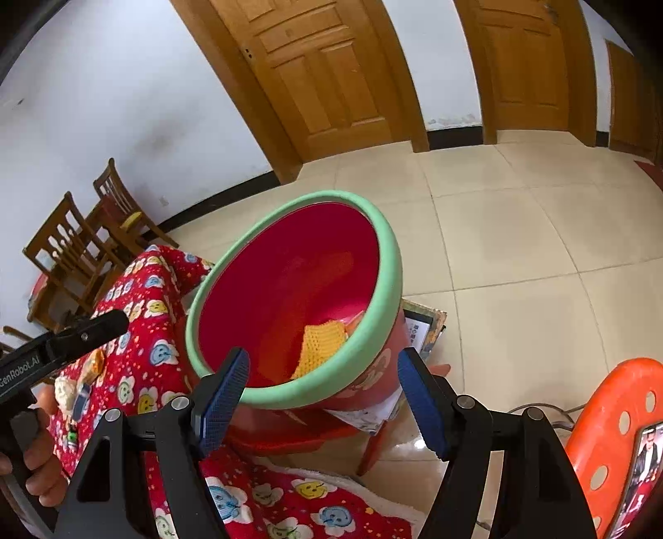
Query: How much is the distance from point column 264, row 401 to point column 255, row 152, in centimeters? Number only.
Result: 164.4
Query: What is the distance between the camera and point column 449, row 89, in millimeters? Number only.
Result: 939
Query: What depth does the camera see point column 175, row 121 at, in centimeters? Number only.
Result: 124.9
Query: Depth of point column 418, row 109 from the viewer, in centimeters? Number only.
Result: 107.7
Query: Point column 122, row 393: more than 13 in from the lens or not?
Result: No
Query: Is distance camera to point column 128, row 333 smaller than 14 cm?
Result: No
